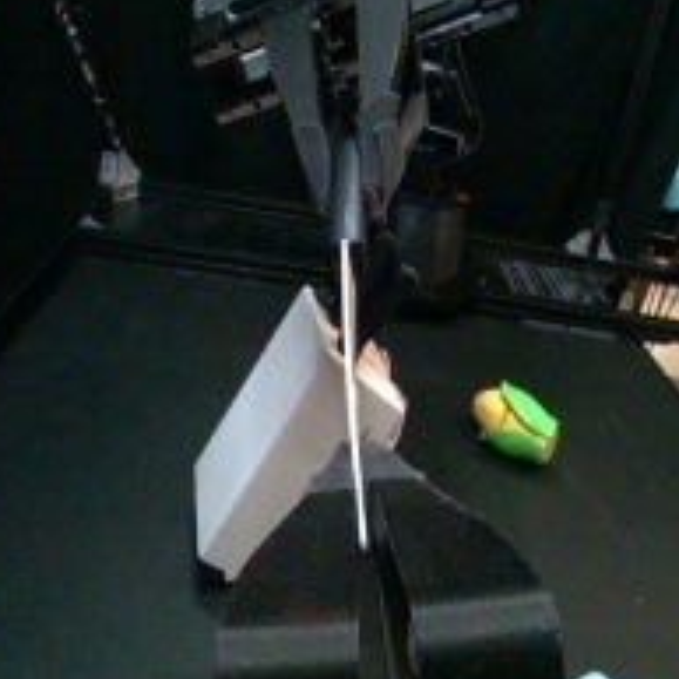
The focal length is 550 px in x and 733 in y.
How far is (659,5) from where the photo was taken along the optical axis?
71.4 centimetres

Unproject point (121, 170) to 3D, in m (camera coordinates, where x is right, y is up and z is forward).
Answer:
(-0.279, 0.162, 0.717)

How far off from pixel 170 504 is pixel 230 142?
1.564 feet

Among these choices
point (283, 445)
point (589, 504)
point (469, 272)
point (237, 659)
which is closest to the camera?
point (237, 659)

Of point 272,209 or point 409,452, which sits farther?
point 272,209

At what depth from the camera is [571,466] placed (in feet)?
1.57

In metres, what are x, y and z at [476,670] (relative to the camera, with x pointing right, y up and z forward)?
(0.018, -0.032, 0.069)

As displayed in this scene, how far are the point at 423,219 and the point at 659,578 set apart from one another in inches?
13.91

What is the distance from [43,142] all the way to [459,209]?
439mm

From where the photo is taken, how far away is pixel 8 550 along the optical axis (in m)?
0.34

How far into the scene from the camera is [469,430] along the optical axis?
49.7cm

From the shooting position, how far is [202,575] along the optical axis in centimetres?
34.5

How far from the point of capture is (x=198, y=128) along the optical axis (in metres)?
0.75

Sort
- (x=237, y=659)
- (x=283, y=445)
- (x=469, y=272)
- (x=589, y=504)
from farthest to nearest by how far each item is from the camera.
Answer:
(x=469, y=272), (x=589, y=504), (x=283, y=445), (x=237, y=659)

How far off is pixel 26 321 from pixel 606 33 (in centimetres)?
74.3

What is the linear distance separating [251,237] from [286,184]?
0.11 m

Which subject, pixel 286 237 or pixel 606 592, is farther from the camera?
pixel 286 237

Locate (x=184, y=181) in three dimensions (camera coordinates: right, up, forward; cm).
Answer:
(-21.4, 16.4, 77.6)

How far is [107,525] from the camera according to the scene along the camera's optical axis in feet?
1.19

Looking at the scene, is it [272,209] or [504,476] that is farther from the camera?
[272,209]

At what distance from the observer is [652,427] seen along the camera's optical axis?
1.785ft

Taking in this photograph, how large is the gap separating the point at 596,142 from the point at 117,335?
2.170ft

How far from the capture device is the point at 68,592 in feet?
1.06
